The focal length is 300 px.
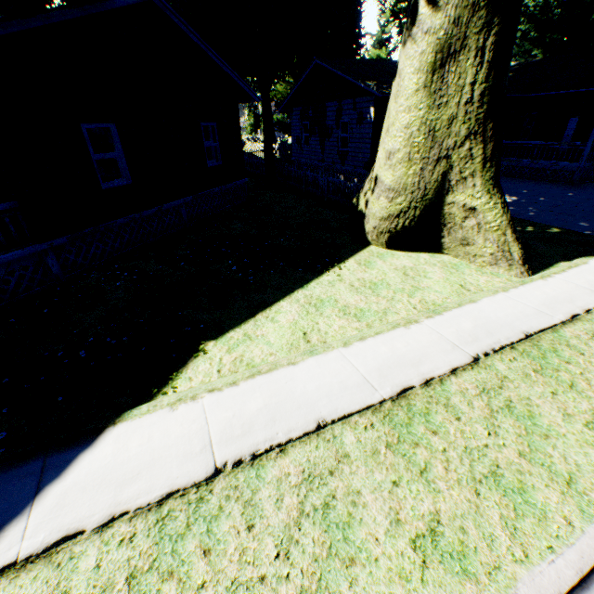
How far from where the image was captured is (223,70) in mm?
11688

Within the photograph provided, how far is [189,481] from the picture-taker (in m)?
3.14

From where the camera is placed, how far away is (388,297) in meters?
6.50

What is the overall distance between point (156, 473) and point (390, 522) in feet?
8.01

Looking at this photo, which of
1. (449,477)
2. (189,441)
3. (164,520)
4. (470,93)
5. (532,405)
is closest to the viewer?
(164,520)

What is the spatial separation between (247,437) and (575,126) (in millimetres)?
31079

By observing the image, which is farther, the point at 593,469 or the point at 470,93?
the point at 470,93

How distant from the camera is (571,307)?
5.75m

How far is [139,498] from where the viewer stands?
301cm

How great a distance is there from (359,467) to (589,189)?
19995 millimetres

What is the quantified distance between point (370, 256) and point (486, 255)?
2.86m

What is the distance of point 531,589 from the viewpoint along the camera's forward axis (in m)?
2.33

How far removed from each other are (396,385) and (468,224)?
554 cm

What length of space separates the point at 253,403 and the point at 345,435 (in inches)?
50.1

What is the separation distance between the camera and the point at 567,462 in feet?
10.4

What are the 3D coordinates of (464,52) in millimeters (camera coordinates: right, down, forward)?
(3783, -5523, 6707)

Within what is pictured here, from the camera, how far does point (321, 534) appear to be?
8.84 ft

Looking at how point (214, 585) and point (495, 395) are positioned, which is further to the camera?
point (495, 395)

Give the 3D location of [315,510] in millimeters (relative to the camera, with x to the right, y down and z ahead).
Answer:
(174, 2058, 2857)

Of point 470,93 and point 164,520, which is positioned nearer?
point 164,520

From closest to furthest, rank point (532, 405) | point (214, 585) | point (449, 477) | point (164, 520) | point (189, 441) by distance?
point (214, 585) < point (164, 520) < point (449, 477) < point (189, 441) < point (532, 405)

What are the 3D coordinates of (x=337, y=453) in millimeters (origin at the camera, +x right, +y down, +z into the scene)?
(455, 1764, 3350)

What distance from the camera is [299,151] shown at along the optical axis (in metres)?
22.9
